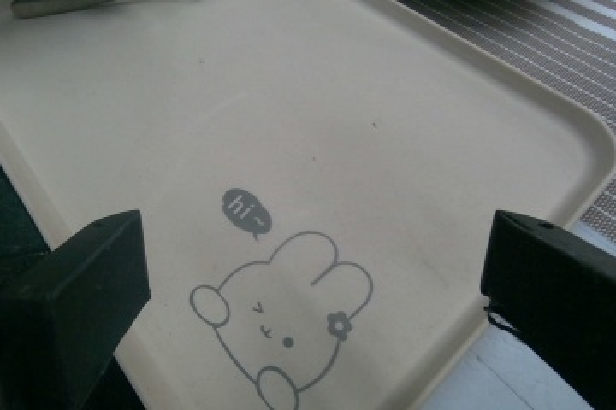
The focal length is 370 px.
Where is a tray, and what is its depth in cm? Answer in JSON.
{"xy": [317, 139], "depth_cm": 21.7}
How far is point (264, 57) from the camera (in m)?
0.253
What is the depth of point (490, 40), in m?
0.260
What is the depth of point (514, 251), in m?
0.087
